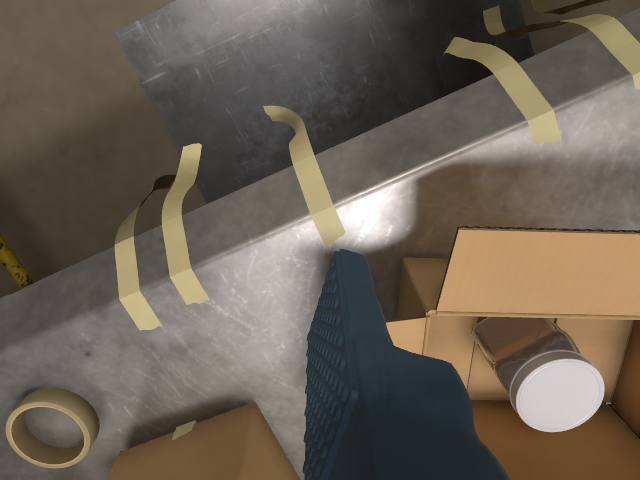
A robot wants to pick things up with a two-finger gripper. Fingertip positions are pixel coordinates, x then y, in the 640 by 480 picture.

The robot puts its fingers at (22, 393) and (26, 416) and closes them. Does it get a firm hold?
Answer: No

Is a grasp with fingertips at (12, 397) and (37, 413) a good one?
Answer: Yes

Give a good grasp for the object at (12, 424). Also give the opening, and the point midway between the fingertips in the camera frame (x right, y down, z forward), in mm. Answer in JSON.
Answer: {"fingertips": [[11, 398], [36, 412]], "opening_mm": 30, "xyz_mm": [-323, 181, 508]}

